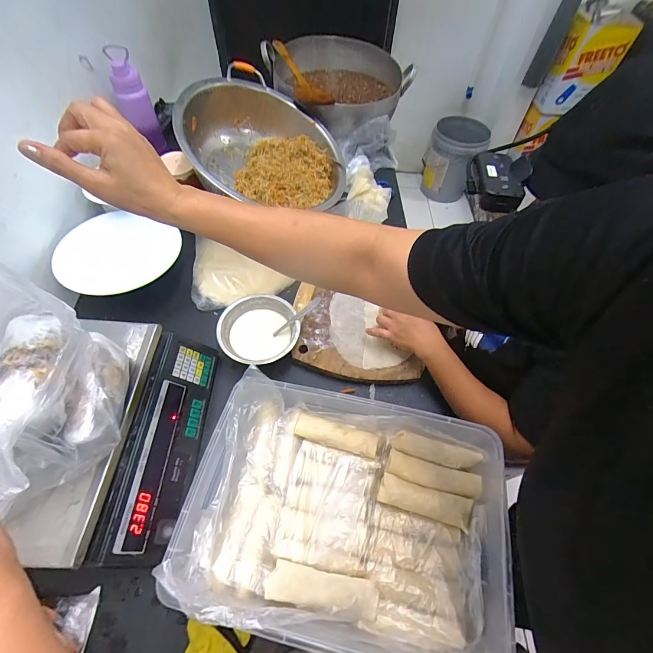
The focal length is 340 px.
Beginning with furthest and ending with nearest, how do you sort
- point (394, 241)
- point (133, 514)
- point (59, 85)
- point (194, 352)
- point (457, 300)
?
point (59, 85)
point (194, 352)
point (133, 514)
point (394, 241)
point (457, 300)

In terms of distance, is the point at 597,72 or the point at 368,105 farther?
the point at 597,72

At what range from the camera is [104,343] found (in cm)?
48.0

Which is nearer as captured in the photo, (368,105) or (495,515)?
(495,515)

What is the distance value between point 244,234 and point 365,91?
0.94 m

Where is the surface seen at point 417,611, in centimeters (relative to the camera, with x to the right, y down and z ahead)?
(11.2, 35.1, 41.7)

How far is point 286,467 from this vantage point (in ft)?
1.62

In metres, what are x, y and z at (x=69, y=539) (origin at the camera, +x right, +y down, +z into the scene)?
(-0.308, 0.256, 0.407)

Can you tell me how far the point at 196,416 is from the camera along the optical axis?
582 millimetres

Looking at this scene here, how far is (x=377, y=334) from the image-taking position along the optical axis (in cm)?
64.0

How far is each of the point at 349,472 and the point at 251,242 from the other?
0.34 meters

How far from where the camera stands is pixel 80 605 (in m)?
0.45

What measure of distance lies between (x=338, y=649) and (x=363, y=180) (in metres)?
0.97

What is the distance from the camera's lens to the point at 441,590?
42.0 centimetres

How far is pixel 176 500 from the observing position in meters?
0.51

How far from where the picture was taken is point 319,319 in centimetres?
70.8

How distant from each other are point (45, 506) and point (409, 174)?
2.57 meters

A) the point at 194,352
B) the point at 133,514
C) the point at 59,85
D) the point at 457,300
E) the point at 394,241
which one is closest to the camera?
the point at 457,300

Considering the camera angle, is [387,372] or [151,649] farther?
[387,372]

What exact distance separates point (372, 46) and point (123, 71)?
27.23 inches

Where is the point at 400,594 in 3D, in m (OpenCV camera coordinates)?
(0.091, 0.334, 0.422)

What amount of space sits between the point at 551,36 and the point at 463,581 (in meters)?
2.22

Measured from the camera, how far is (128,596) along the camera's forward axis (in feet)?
1.57
